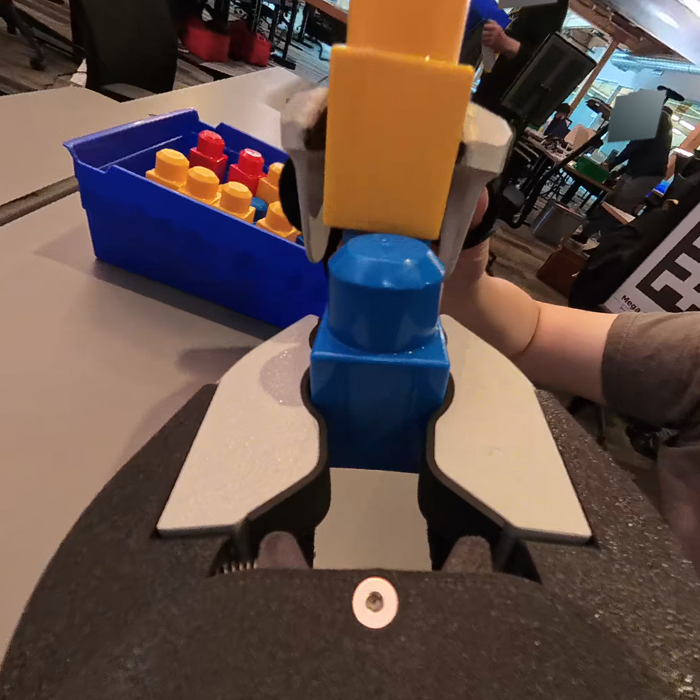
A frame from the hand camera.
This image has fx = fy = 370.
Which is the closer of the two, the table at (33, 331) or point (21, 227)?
the table at (33, 331)
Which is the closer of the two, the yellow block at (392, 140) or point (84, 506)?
the yellow block at (392, 140)
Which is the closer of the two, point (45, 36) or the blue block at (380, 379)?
the blue block at (380, 379)
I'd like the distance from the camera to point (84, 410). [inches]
10.4in
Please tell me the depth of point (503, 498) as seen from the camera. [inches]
2.6in
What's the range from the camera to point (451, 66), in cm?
8.0cm
